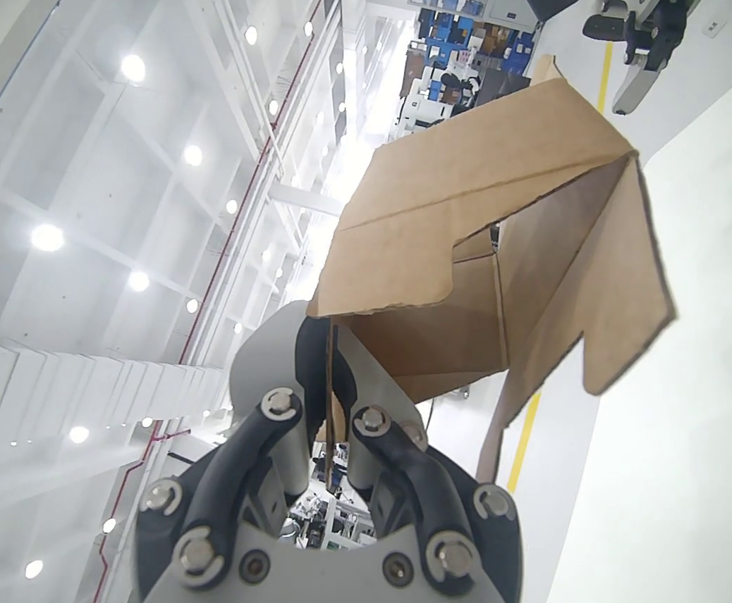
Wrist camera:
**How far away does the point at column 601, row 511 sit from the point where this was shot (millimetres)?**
Approx. 450 millimetres

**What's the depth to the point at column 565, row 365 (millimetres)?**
Approx. 1840 millimetres

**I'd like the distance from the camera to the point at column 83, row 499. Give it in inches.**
Approx. 225.2 inches

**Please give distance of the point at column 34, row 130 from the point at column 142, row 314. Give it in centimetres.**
Approx. 361.1 centimetres

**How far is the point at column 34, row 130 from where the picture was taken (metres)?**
Approx. 4.185 metres

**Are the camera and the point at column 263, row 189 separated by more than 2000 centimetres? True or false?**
False

